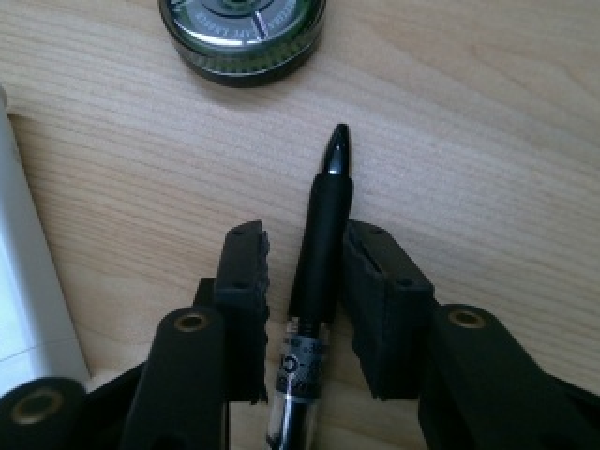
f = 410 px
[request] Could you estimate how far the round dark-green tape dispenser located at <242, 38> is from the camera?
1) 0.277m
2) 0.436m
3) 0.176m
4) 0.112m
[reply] 4
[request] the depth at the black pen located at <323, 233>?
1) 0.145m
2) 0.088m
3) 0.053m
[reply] 2
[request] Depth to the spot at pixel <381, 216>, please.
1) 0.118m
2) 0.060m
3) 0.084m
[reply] 1
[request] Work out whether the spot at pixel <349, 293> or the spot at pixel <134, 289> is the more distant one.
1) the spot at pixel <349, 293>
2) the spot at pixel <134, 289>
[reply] 2
